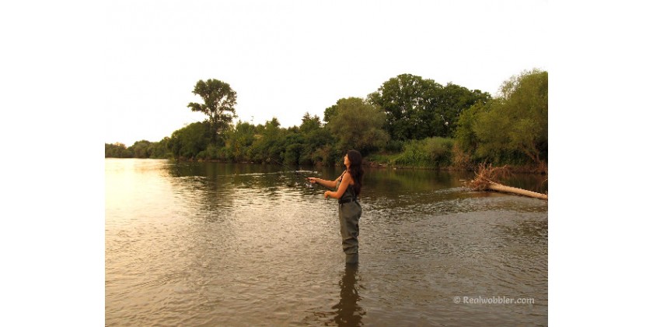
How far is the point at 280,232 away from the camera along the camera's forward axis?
11.0m

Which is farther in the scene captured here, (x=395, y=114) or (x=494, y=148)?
(x=395, y=114)

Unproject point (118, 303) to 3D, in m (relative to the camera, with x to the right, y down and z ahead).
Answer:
(-3.33, 2.24, 6.02)

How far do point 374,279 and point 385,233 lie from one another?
400 cm

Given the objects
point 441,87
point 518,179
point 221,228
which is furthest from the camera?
point 441,87

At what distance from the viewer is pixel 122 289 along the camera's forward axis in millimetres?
6613

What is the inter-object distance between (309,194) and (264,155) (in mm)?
49183

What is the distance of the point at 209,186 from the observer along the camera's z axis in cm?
2573

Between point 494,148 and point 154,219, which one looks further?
point 494,148

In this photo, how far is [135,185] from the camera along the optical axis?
26344mm

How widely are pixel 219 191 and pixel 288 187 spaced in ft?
14.5

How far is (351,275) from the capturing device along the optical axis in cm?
712

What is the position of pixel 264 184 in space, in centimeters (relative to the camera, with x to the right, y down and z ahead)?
(-448, 149, 2723)

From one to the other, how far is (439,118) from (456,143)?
18246 millimetres

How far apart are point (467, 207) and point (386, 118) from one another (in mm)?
48999

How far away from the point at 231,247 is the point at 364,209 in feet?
23.9

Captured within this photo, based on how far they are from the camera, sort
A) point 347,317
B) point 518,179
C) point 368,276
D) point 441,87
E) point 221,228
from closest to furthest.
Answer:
point 347,317
point 368,276
point 221,228
point 518,179
point 441,87

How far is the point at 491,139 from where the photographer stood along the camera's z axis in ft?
130

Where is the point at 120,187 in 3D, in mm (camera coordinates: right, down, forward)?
(-13706, 1580, 25031)

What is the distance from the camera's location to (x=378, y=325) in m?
5.16

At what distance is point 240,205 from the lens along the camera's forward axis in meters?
16.7

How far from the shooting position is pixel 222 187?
82.3 ft
